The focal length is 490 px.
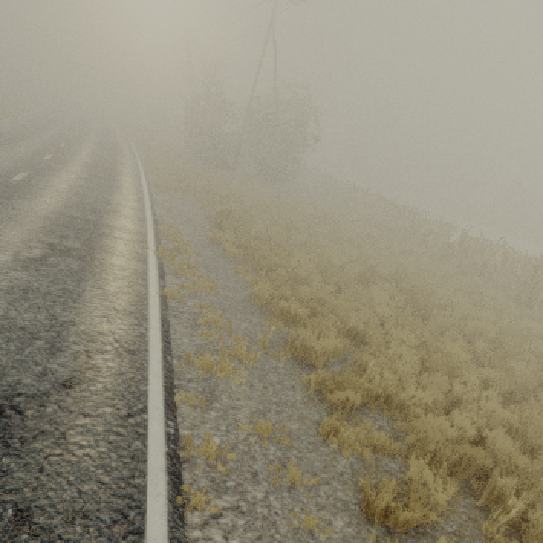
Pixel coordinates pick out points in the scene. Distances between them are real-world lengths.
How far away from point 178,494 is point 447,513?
2.90 meters

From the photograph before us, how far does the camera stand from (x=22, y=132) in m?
27.9

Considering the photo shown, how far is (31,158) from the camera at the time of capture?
20.0m

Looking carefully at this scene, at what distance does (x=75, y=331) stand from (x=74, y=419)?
214 cm

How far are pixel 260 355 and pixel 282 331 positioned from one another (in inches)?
52.3

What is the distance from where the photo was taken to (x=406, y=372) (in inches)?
310

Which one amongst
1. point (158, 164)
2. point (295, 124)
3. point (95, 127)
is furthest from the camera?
point (95, 127)

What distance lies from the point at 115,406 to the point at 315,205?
25.1 metres

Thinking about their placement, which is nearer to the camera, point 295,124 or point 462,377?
point 462,377

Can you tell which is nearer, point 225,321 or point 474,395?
point 474,395

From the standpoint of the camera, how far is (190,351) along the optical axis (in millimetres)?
7453

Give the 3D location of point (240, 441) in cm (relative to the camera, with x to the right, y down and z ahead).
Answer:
(-35, 197, 547)

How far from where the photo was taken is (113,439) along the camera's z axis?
4.78 meters

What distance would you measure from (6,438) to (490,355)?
27.9 ft

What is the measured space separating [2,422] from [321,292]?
7055 mm

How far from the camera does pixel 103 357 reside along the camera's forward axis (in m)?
6.34

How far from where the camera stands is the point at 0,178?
15.2 meters

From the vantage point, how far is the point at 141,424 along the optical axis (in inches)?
202

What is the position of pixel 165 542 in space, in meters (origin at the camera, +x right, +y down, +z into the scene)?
(-0.83, 2.14, 3.68)

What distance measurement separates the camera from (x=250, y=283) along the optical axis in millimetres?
11761

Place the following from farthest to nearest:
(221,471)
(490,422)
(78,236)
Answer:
1. (78,236)
2. (490,422)
3. (221,471)
